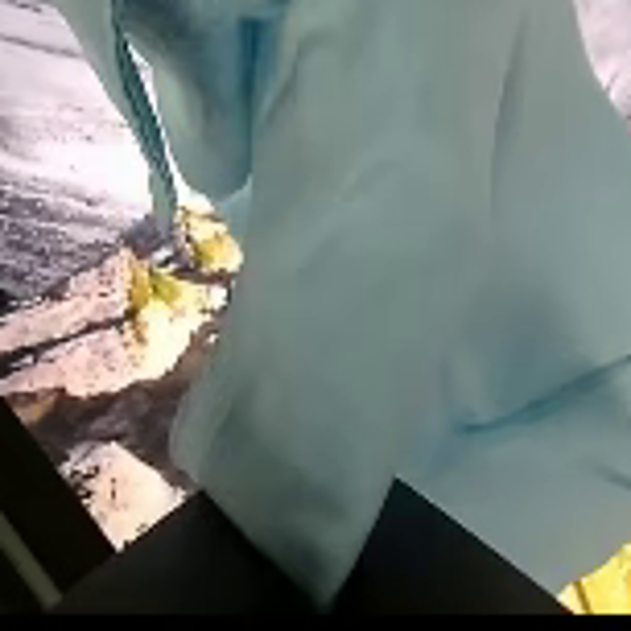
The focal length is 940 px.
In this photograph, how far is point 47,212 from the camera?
570mm

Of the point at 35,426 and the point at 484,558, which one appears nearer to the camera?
the point at 484,558

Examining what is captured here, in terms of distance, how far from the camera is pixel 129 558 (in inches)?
4.47

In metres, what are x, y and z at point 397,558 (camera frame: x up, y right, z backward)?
(-0.031, 0.010, -0.120)

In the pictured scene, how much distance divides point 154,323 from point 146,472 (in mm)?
87

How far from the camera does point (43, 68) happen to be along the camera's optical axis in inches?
22.73

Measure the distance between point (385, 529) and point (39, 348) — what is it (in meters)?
0.46

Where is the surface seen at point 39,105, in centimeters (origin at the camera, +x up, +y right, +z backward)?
(13.0, -17.1, -57.5)

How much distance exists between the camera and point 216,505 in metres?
0.13

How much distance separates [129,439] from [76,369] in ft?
0.18

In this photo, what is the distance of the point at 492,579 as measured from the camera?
0.375 feet

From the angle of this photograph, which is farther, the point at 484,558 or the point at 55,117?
the point at 55,117

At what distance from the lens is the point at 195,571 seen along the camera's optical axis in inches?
4.48

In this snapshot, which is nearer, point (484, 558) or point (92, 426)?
point (484, 558)

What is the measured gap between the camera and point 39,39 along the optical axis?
0.58 meters

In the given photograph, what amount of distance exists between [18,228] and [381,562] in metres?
0.50

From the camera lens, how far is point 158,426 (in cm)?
53.9

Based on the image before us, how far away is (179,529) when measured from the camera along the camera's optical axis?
0.13m

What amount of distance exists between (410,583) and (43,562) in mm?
464

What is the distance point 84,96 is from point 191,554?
50.1cm

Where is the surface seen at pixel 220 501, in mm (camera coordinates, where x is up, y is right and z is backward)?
(-26, -13, -134)
